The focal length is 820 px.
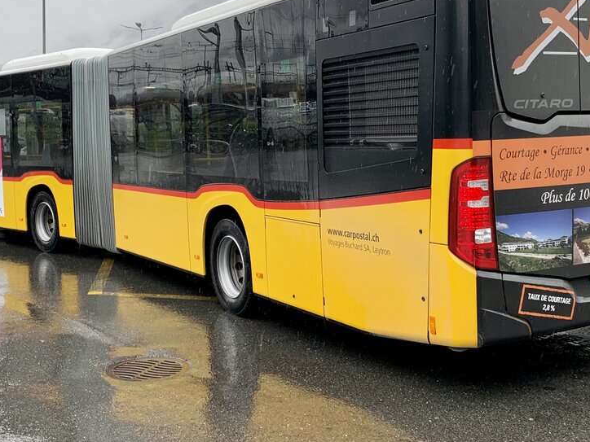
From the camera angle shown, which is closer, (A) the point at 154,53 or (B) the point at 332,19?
(B) the point at 332,19

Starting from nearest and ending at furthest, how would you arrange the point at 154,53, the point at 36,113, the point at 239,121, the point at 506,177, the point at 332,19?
the point at 506,177, the point at 332,19, the point at 239,121, the point at 154,53, the point at 36,113

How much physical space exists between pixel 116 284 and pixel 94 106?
2472mm

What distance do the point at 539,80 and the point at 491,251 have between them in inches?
44.9

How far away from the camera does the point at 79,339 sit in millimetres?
7235

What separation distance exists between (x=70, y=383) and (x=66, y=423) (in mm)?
839

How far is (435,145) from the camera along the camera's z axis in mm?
5144

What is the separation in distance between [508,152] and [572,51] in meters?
0.85

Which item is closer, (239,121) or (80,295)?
(239,121)

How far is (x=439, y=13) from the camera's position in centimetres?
504

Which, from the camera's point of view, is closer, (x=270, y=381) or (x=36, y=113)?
(x=270, y=381)

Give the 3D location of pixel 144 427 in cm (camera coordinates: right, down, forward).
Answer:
(-91, 125, 502)

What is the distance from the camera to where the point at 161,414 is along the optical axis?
5248 millimetres

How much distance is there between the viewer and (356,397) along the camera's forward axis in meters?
5.53

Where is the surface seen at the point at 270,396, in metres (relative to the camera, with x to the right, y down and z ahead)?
(-0.17, 1.19, 5.57)

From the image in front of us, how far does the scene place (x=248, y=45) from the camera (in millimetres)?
7301

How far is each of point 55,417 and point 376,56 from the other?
3191 millimetres

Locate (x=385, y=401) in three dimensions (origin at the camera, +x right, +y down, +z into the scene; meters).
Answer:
(0.60, 1.19, 5.43)

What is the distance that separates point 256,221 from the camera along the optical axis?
729 centimetres

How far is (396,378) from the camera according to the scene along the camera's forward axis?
19.4 feet

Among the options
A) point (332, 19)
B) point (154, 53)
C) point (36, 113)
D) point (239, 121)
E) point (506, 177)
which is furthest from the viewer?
point (36, 113)

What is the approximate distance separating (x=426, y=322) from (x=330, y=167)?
147 centimetres

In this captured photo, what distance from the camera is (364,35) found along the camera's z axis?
5.73 m
